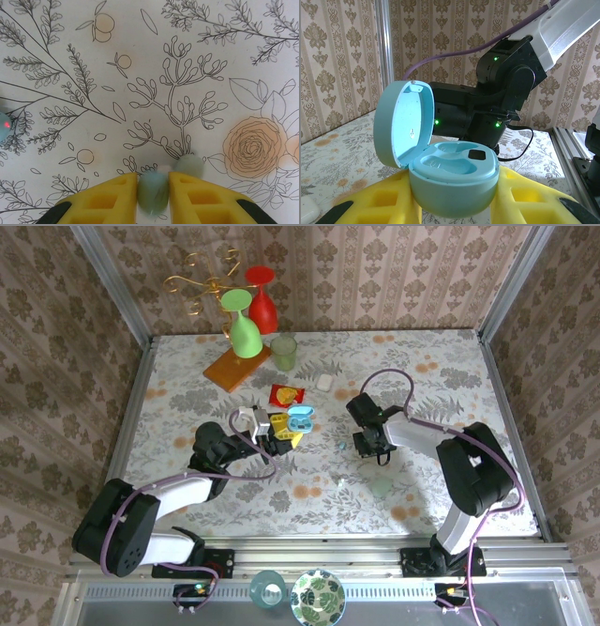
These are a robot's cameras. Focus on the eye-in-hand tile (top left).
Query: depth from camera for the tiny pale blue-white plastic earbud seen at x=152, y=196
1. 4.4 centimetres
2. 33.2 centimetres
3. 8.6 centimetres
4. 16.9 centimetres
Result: 3.
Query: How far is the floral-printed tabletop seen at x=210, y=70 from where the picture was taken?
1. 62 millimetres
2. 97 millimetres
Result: 2.
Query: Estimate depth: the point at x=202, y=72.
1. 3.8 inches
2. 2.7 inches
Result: 1.
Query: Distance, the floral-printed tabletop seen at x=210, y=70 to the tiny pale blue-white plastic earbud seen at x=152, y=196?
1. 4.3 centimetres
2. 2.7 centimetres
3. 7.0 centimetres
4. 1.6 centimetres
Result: 3.
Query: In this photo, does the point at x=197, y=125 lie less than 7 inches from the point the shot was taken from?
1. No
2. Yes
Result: 2.
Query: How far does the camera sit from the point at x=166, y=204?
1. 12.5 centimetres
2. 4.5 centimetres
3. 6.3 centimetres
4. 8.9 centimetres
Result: 4.
